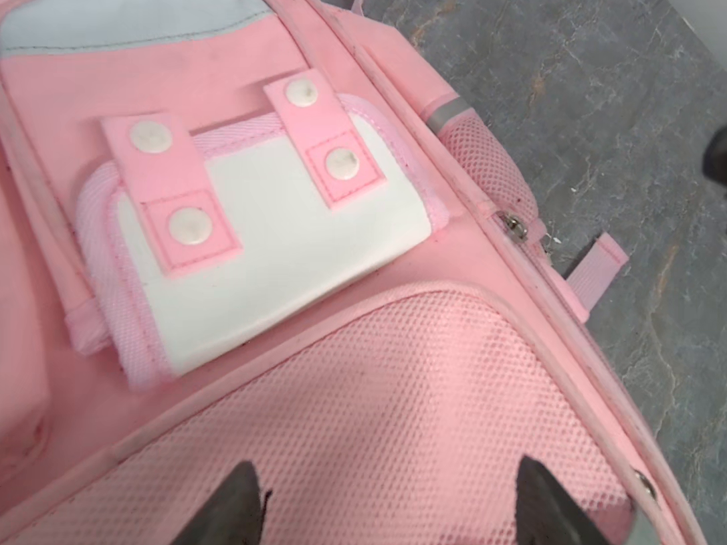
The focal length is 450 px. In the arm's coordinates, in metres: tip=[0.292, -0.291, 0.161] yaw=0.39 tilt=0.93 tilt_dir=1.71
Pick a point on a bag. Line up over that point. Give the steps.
Bag: pixel (157, 229)
Going straight down, the gripper lands at: (347, 474)
Gap right in the picture: about -0.062 m
Gap up in the picture: about 0.065 m
Picture right, in the arm's axes = (cos(yaw), sin(yaw)) = (cos(0.39), sin(0.39)) = (0.925, 0.380)
Picture up, in the arm's axes = (-sin(yaw), cos(yaw)) = (-0.380, 0.925)
Move = gap right * picture right + gap up * picture up = -0.062 * (0.925, 0.380) + 0.065 * (-0.380, 0.925) = (-0.082, 0.037) m
Goal = tip + move = (0.292, -0.291) + (-0.082, 0.037) = (0.210, -0.254) m
Length of the move = sqrt((-0.082)^2 + 0.037^2) = 0.090 m
Lined up before moving (within 0.02 m)? 0.090 >= 0.02, so no
